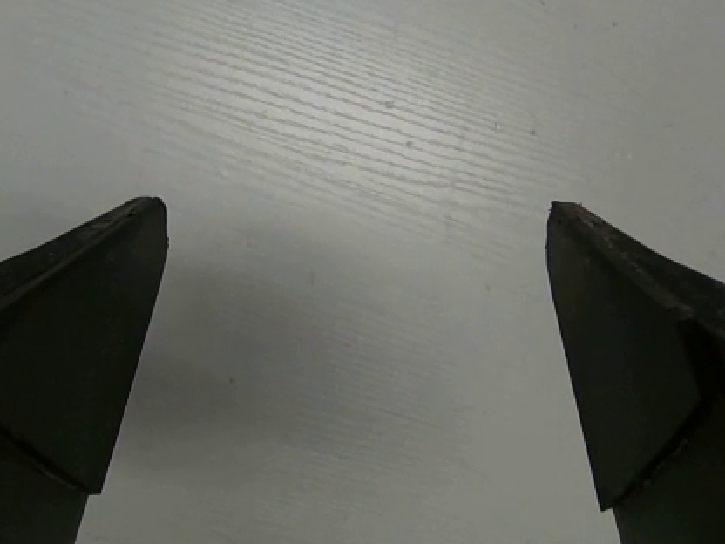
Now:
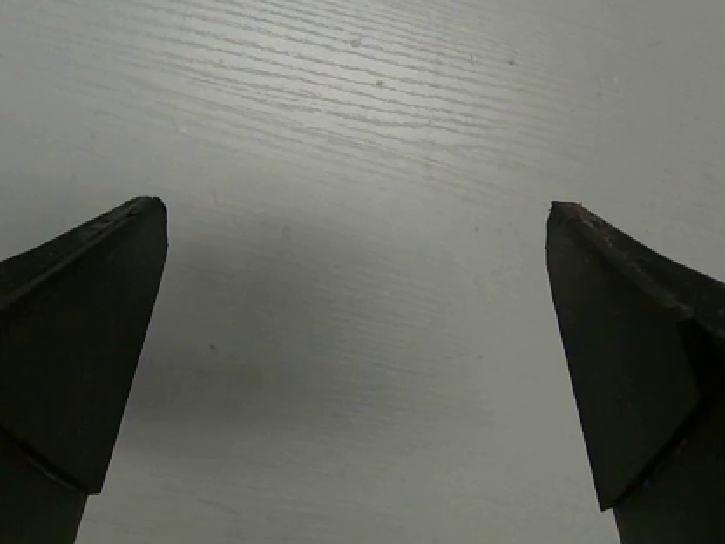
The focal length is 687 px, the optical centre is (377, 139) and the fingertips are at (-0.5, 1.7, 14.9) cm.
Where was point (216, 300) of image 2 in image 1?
[237, 335]
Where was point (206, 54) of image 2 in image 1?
[251, 105]
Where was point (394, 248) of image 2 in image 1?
[410, 300]
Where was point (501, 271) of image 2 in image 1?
[510, 329]
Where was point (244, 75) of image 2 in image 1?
[284, 127]
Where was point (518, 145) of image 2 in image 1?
[534, 211]
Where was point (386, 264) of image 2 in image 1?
[401, 314]
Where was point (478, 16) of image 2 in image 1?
[505, 88]
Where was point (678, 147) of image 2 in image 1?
[687, 224]
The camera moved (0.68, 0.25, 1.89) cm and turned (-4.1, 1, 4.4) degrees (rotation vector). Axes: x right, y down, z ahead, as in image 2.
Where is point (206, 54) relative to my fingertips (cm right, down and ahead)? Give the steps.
Same point in image 1: (251, 105)
Lens distortion: small
With the camera's turn undone = (251, 105) rotated by (4.1, -1, -4.4) degrees = (234, 66)
Parallax in x = 234 − 206 = 28 px
Pixels from centre = 234 − 377 = -143 px
Depth = (focal length × move right − pixels from centre × move ahead) ÷ parallax = (687 × 0.68 − (-143) × 1.89) ÷ 28 = (467.16 − (-270.27)) ÷ 28 = 737.43 ÷ 28 = 26.3 cm
Right of the camera = (x − centre x) × depth ÷ focal length = (206 − 377) × 26.3 ÷ 687 = -6.5 cm
Down from the camera = (y − centre y) × depth ÷ focal length = (54 − 139) × 26.3 ÷ 687 = -3.3 cm
Offset = (right, down, depth) − fingertips = (-6.5, -3.3, 26.3) − (-0.5, 1.7, 14.9) = (-6.0, -5.0, 11.4) cm
Between the fingers? no
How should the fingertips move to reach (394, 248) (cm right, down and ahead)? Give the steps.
Same point in image 1: (410, 300)
Lens distortion: small
With the camera's turn undone = (410, 300) rotated by (4.1, -1, -4.4) degrees = (408, 246)
Parallax in x = 408 − 394 = 14 px
Pixels from centre = 408 − 377 = 31 px
Depth = (focal length × move right − pixels from centre × move ahead) ÷ parallax = (687 × 0.68 − 31 × 1.89) ÷ 14 = (467.16 − 58.59) ÷ 14 = 408.57 ÷ 14 = 29.2 cm
Right of the camera = (x − centre x) × depth ÷ focal length = (394 − 377) × 29.2 ÷ 687 = 0.7 cm
Down from the camera = (y − centre y) × depth ÷ focal length = (248 − 139) × 29.2 ÷ 687 = 4.6 cm
Offset = (right, down, depth) − fingertips = (0.7, 4.6, 29.2) − (-0.5, 1.7, 14.9) = (1.2, 2.9, 14.3) cm
Between the fingers? no
